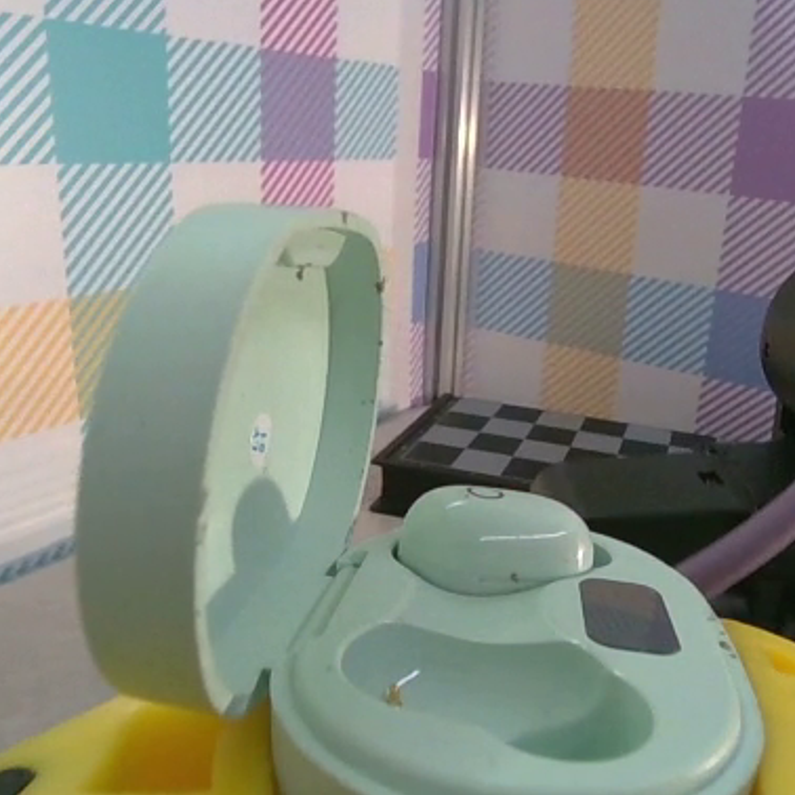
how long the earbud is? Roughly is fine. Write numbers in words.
Two centimetres.
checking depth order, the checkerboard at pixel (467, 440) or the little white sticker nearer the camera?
The little white sticker.
